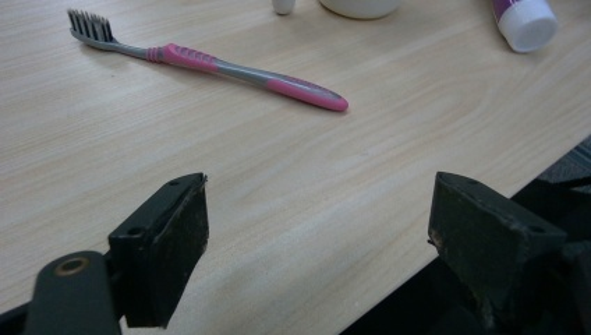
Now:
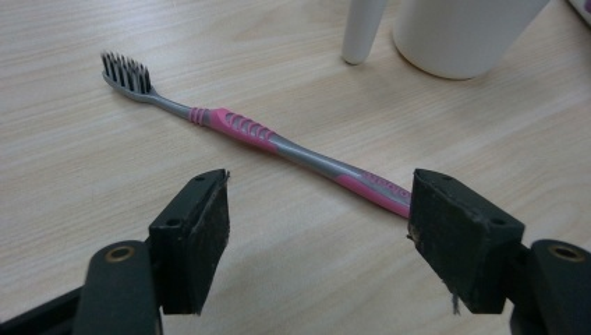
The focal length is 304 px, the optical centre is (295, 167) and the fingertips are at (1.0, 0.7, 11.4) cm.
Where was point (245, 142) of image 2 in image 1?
[193, 68]
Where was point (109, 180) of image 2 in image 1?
[81, 104]
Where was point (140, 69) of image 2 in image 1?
[101, 20]
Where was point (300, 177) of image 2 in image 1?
[240, 90]
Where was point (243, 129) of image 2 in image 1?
[189, 56]
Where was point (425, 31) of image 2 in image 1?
out of view
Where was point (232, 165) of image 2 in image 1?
[184, 86]
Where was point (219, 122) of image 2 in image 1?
[170, 54]
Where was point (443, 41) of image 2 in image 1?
out of view
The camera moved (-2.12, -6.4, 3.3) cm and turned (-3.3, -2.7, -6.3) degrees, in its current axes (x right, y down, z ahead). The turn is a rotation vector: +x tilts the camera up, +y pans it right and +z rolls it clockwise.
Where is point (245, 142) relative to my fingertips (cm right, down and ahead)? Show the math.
In image 1: (193, 68)
Lens distortion: small
With the camera's turn undone = (193, 68) rotated by (3.3, 2.7, 6.3) degrees = (219, 40)
Disparity in y = 40 - 142 = -102 px
Pixels from centre = 40 - 167 = -127 px
Depth = (focal length × move down - pixels from centre × move ahead) / disparity = (304 × (-6.4) - (-127) × 3.3) / (-102) = (-1945.6 - (-419.1)) / (-102) = -1526.5 / (-102) = 15.0 cm
Right of the camera = (x - centre x) × depth / focal length = (245 - 295) × 15.0 / 304 = -2.5 cm
Down from the camera = (y - centre y) × depth / focal length = (142 - 167) × 15.0 / 304 = -1.2 cm
Offset = (right, down, depth) - fingertips = (-2.5, -1.2, 15.0) - (1.0, 0.7, 11.4) = (-3.5, -1.9, 3.6) cm
Between the fingers? no
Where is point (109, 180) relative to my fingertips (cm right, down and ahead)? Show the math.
In image 1: (81, 104)
Lens distortion: small
With the camera's turn undone = (81, 104) rotated by (3.3, 2.7, 6.3) degrees = (108, 66)
Disparity in y = 66 - 180 = -114 px
Pixels from centre = 66 - 167 = -101 px
Depth = (focal length × move down - pixels from centre × move ahead) / disparity = (304 × (-6.4) - (-101) × 3.3) / (-114) = (-1945.6 - (-333.3)) / (-114) = -1612.3 / (-114) = 14.1 cm
Right of the camera = (x - centre x) × depth / focal length = (109 - 295) × 14.1 / 304 = -8.6 cm
Down from the camera = (y - centre y) × depth / focal length = (180 - 167) × 14.1 / 304 = 0.6 cm
Offset = (right, down, depth) - fingertips = (-8.6, 0.6, 14.1) - (1.0, 0.7, 11.4) = (-9.6, -0.1, 2.7) cm
Between the fingers? no
